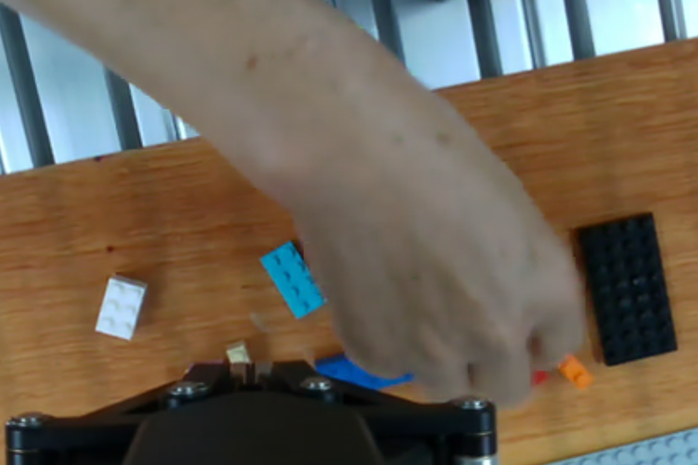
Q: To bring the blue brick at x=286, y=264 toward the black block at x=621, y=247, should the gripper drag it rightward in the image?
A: yes
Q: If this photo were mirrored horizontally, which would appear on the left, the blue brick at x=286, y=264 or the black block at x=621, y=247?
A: the black block
